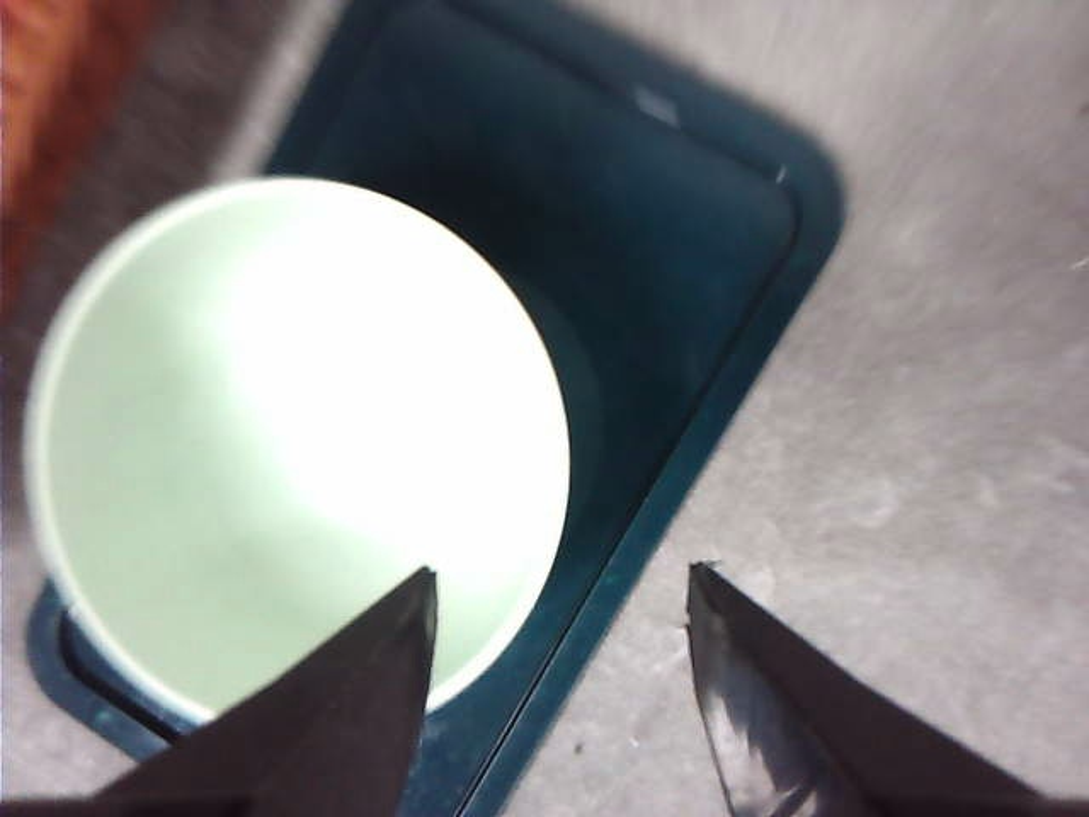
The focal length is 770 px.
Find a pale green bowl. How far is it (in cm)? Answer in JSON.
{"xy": [296, 404], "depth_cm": 23.3}
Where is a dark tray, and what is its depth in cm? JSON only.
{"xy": [659, 222], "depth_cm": 22.9}
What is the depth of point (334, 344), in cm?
22.6
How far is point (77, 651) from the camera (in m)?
0.252
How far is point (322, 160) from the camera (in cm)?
24.0
